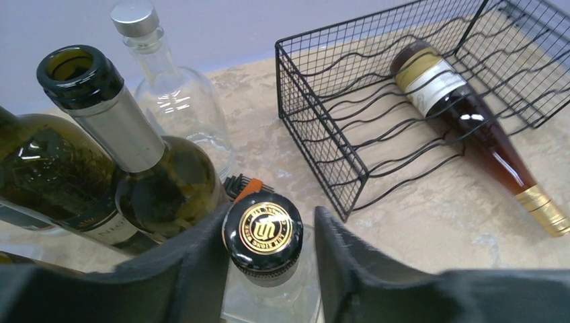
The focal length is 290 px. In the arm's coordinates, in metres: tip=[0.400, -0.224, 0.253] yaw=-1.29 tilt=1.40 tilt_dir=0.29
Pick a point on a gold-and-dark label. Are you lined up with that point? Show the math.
Gold-and-dark label: at (266, 223)
Spot straight below the gripper: (281, 287)
Offset right in the image ≈ 0.000 m
Offset up in the image ≈ -0.023 m (measured parallel to the ground, though from here the point appears above the landing spot)
Image right, in the arm's axes = (cos(yaw), sin(yaw)) = (cos(-1.29), sin(-1.29)) = (0.277, -0.961)
Image up, in the arm's axes = (-sin(yaw), cos(yaw)) = (0.961, 0.277)
Move = offset right · image right + offset up · image up = 0.000 · (0.277, -0.961) + (-0.023) · (0.961, 0.277) = (-0.022, -0.006) m
New position = tip + move = (0.400, -0.224) + (-0.022, -0.006) = (0.378, -0.230) m
Length of the move = √((-0.022)² + (-0.006)²) = 0.023 m
Lined up (within 0.02 m)? 0.023 ≥ 0.02, so no
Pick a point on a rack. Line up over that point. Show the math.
Rack: at (371, 147)
Spot straight below the gripper: (281, 287)
Offset right in the image ≈ 0.135 m
Offset up in the image ≈ 0.200 m
Image right, in the arm's axes = (cos(yaw), sin(yaw)) = (cos(-1.29), sin(-1.29)) = (0.277, -0.961)
Image up, in the arm's axes = (-sin(yaw), cos(yaw)) = (0.961, 0.277)
Move = offset right · image right + offset up · image up = 0.135 · (0.277, -0.961) + 0.200 · (0.961, 0.277) = (0.230, -0.074) m
New position = tip + move = (0.400, -0.224) + (0.230, -0.074) = (0.630, -0.298) m
Length of the move = √(0.230² + (-0.074)²) = 0.242 m
Already lined up (within 0.02 m)? 0.242 ≥ 0.02, so no
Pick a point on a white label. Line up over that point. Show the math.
White label: at (448, 81)
Spot straight below the gripper: (281, 287)
Offset right in the image ≈ 0.234 m
Offset up in the image ≈ 0.258 m
Image right, in the arm's axes = (cos(yaw), sin(yaw)) = (cos(-1.29), sin(-1.29)) = (0.277, -0.961)
Image up, in the arm's axes = (-sin(yaw), cos(yaw)) = (0.961, 0.277)
Move = offset right · image right + offset up · image up = 0.234 · (0.277, -0.961) + 0.258 · (0.961, 0.277) = (0.313, -0.153) m
New position = tip + move = (0.400, -0.224) + (0.313, -0.153) = (0.713, -0.377) m
Length of the move = √(0.313² + (-0.153)²) = 0.348 m
Already lined up (within 0.02 m)? 0.348 ≥ 0.02, so no
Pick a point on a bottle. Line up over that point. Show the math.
Bottle: at (445, 100)
Spot straight below the gripper: (281, 287)
Offset right in the image ≈ 0.230 m
Offset up in the image ≈ 0.234 m
Image right, in the arm's axes = (cos(yaw), sin(yaw)) = (cos(-1.29), sin(-1.29)) = (0.277, -0.961)
Image up, in the arm's axes = (-sin(yaw), cos(yaw)) = (0.961, 0.277)
Move = offset right · image right + offset up · image up = 0.230 · (0.277, -0.961) + 0.234 · (0.961, 0.277) = (0.289, -0.156) m
New position = tip + move = (0.400, -0.224) + (0.289, -0.156) = (0.689, -0.380) m
Length of the move = √(0.289² + (-0.156)²) = 0.328 m
Already lined up (within 0.02 m)? 0.328 ≥ 0.02, so no
